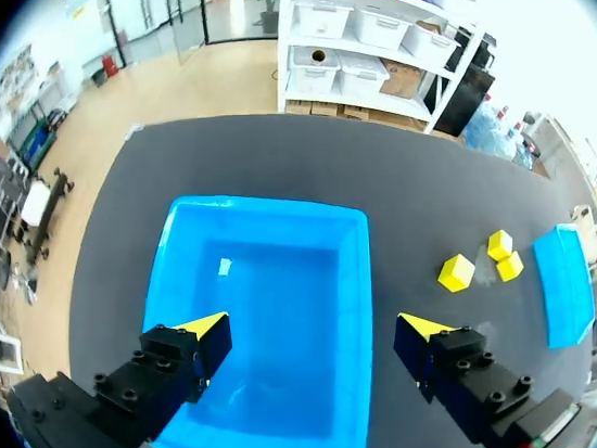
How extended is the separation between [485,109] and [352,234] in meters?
2.024

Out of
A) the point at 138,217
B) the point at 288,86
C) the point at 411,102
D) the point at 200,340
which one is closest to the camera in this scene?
the point at 200,340

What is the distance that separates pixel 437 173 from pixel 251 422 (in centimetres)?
42.2

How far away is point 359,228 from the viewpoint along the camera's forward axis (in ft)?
0.593

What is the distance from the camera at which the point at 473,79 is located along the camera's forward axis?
43.05 inches

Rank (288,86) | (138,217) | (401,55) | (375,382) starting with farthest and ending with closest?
(288,86), (401,55), (138,217), (375,382)

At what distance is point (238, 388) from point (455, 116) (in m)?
2.106

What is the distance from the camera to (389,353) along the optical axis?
19.6 cm

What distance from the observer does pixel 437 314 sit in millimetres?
214

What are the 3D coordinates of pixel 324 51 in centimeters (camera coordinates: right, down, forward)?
(13.0, -101.5, 105.4)

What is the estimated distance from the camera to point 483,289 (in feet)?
0.748

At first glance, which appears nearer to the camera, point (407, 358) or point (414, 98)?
point (407, 358)

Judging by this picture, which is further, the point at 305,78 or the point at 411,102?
the point at 411,102

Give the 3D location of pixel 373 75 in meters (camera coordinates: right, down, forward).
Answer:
(0.455, -0.942, 1.158)

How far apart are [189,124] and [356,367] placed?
0.408 meters

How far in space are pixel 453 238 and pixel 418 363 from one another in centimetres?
25.1

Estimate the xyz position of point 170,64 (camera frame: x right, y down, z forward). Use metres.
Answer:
(-1.532, -1.892, 1.891)

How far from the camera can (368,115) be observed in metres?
1.472

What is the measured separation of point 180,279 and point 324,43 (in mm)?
1304

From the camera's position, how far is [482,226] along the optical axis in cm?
27.5

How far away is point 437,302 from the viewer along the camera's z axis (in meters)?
0.221

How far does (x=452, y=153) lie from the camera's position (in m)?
0.343

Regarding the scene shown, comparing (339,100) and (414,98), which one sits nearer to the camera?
(339,100)
